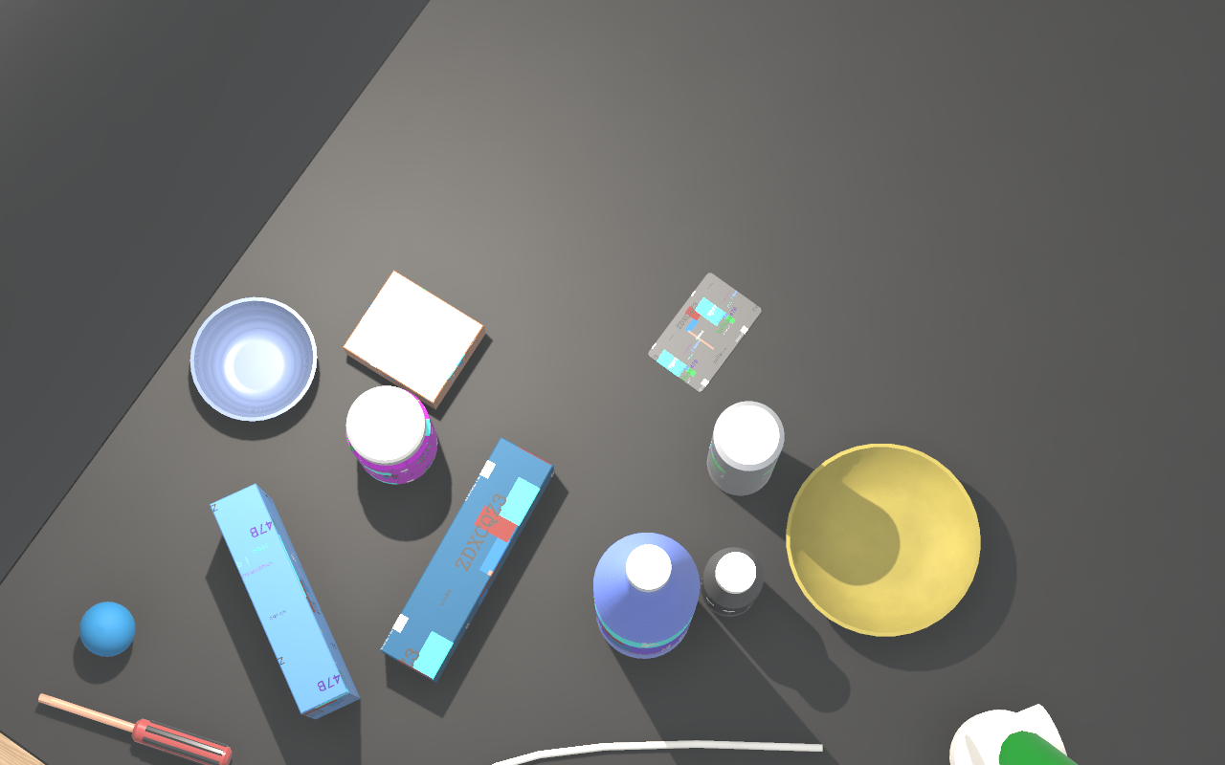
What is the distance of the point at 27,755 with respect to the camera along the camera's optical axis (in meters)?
2.58

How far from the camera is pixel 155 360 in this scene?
2.32 m

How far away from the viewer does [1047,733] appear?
1.64m

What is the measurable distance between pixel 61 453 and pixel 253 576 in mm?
595

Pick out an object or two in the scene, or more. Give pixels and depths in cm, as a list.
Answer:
- jar [391, 434]: 171.3 cm
- can [745, 448]: 167.2 cm

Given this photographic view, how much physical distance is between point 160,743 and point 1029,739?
66.2 centimetres

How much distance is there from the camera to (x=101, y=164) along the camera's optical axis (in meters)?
1.87

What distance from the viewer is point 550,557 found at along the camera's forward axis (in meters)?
1.79

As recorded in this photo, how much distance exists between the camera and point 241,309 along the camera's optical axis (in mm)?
1809

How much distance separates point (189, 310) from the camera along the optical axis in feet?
7.60

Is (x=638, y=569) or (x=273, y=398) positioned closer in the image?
(x=638, y=569)

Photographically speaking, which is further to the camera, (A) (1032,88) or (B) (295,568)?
(A) (1032,88)

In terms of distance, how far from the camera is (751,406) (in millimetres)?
1678

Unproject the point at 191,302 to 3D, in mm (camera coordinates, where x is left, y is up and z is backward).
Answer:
(431, 82, -2311)

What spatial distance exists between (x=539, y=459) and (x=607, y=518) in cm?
7.7

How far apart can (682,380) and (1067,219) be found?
1.125 ft

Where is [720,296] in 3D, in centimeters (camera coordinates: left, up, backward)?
(-8.8, 7.0, -183.2)

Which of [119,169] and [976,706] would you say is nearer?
[976,706]
